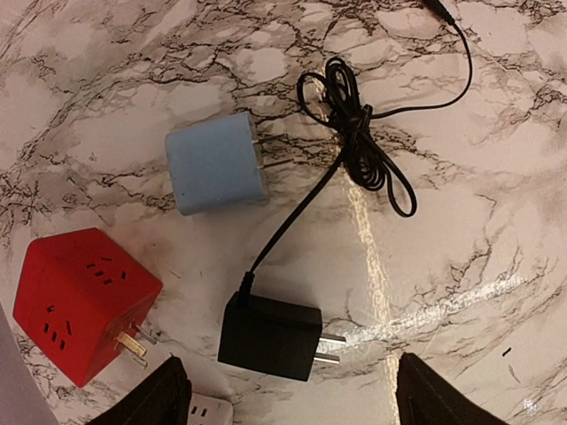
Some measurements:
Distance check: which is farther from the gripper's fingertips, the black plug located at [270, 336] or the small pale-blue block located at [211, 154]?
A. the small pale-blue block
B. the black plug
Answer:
A. the small pale-blue block
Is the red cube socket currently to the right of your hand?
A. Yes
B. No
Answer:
B. No
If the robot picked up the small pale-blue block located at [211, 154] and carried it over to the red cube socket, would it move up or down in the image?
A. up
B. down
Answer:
B. down
